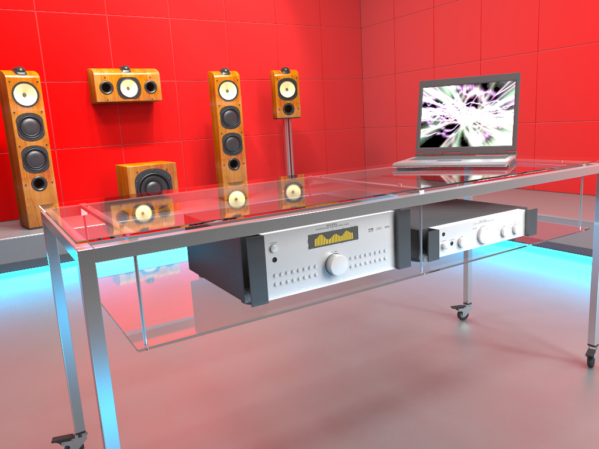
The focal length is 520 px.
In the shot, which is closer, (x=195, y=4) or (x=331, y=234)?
(x=331, y=234)

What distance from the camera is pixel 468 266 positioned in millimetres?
2125

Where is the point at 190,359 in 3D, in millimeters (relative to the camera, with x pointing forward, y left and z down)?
(1953, 408, 510)

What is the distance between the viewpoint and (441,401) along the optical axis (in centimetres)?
157

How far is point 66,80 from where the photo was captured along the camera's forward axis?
12.9ft

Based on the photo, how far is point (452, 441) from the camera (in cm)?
138

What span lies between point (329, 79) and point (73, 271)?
10.1 feet

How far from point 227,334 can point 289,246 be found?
119cm

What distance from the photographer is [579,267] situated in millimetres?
2799

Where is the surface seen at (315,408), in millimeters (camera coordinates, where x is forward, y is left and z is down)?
(1572, -47, 559)

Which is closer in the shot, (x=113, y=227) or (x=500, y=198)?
(x=113, y=227)

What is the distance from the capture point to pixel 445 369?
5.79 feet

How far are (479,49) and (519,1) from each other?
451mm

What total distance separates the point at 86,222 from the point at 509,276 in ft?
7.55

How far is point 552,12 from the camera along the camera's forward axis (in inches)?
141

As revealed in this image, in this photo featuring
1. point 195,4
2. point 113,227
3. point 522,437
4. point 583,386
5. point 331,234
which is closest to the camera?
point 113,227

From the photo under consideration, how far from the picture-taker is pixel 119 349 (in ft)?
6.82

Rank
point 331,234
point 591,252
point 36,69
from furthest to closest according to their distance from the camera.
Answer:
point 36,69 → point 591,252 → point 331,234

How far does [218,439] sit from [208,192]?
69 centimetres

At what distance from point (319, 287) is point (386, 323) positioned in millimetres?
1142

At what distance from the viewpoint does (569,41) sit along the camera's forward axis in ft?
11.5

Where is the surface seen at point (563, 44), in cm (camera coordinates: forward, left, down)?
(355, -180, -123)

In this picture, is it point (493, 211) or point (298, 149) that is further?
point (298, 149)
